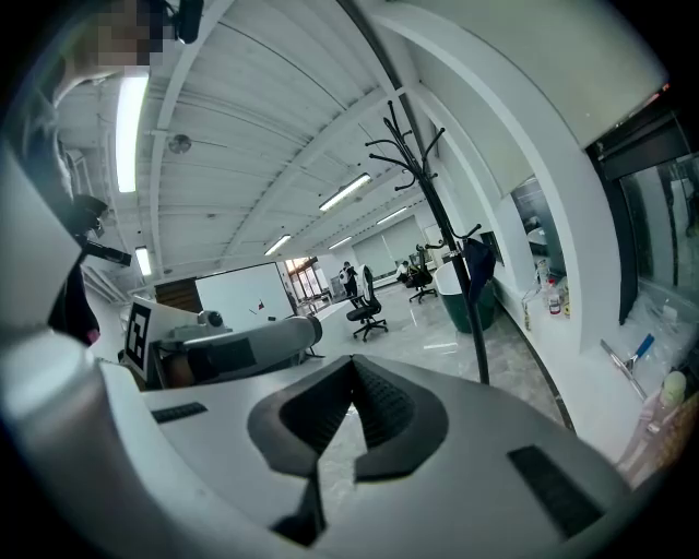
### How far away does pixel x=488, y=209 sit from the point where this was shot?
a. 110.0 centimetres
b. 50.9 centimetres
a

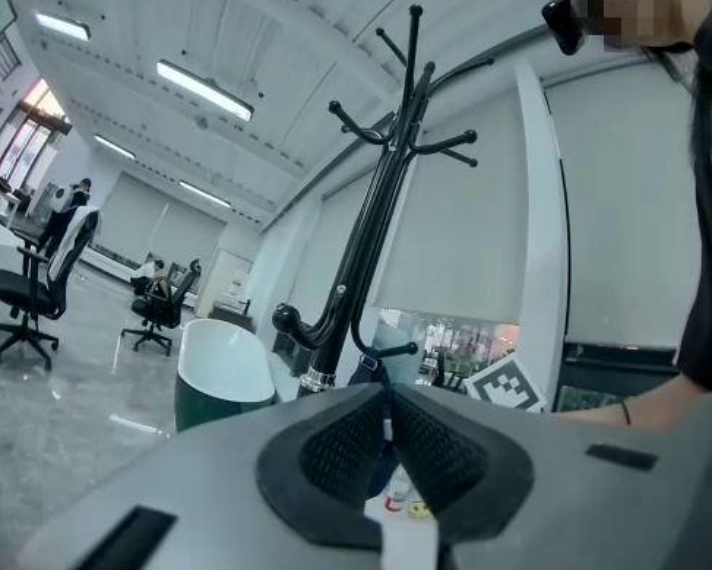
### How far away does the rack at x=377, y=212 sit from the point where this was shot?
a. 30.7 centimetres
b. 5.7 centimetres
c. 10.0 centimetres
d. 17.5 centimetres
a

